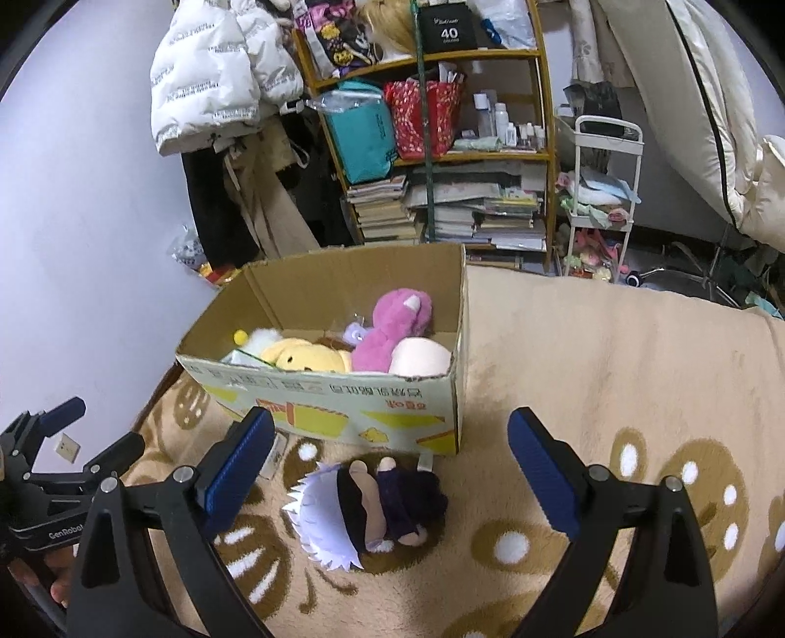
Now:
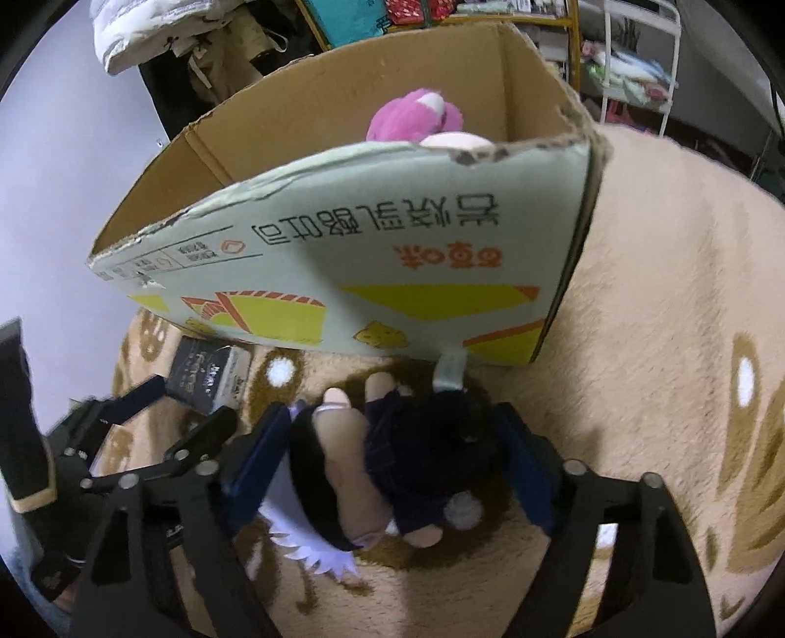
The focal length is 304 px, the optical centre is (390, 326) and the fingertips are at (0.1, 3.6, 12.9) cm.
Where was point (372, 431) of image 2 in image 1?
[381, 486]
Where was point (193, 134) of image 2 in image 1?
[250, 274]
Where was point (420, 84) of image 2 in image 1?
[409, 279]
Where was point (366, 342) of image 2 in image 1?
[365, 438]
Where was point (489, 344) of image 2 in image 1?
[430, 442]
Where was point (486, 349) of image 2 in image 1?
[429, 445]
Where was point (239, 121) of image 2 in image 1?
[285, 274]
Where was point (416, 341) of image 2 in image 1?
[392, 439]
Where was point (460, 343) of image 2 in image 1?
[414, 440]
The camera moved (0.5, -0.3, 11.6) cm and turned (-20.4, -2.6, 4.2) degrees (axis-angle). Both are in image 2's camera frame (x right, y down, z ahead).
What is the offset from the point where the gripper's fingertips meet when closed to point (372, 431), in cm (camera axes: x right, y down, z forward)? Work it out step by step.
In image 1: (381, 486)
Lens distortion: too large to triangulate
Depth by eye ≈ 10.7 cm
Right of the camera ≈ -0.7 cm
Down from the camera ≈ 3.9 cm
From the fingertips = (right, down, depth) − fingertips = (-0.7, 3.9, 10.7) − (0.1, 3.6, 12.9) = (-0.8, 0.3, -2.2) cm
Between the fingers? yes
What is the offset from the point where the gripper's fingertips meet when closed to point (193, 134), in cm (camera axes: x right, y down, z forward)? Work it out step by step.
In image 1: (250, 274)
Lens distortion: too large to triangulate
Depth by eye ≈ 17.0 cm
Right of the camera ≈ -16.1 cm
Down from the camera ≈ -15.6 cm
From the fingertips = (right, down, depth) − fingertips = (-16.1, -15.6, 17.0) − (0.1, 3.6, 12.9) = (-16.2, -19.2, 4.1) cm
Between the fingers? no
